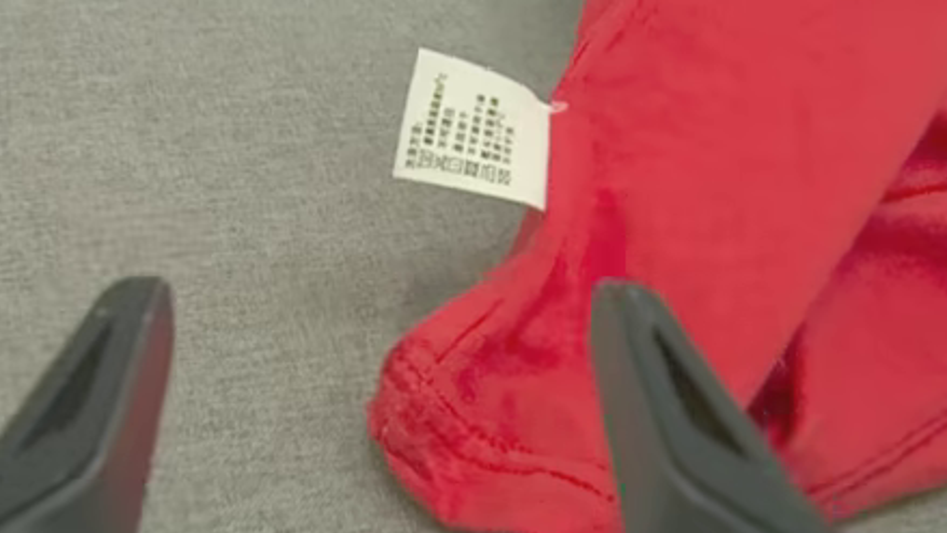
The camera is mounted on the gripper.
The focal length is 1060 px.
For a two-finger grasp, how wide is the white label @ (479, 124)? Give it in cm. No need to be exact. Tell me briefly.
The physical width of the white label @ (479, 124) comes out to 3 centimetres.
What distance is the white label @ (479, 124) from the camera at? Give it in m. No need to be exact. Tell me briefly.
The white label @ (479, 124) appears at a camera distance of 0.20 metres.
